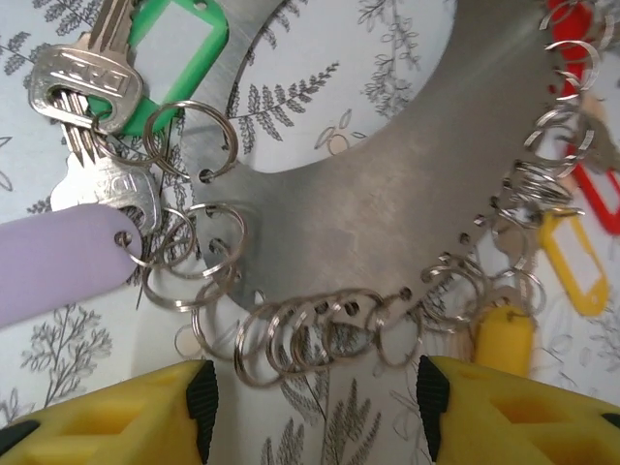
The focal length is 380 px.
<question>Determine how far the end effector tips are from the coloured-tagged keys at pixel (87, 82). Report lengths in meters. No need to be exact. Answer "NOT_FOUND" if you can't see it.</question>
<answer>My estimate: 0.10m.</answer>
